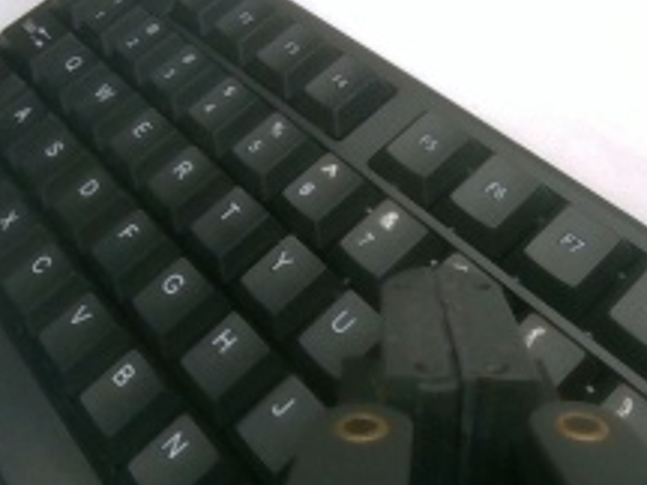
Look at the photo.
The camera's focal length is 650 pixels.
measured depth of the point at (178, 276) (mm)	137
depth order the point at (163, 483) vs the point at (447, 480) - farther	point at (163, 483)
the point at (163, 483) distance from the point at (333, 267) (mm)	51
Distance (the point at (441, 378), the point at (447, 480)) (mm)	13
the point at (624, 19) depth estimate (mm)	174
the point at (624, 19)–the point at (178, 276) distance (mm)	136
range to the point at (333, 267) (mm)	133
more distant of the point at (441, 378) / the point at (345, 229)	point at (345, 229)
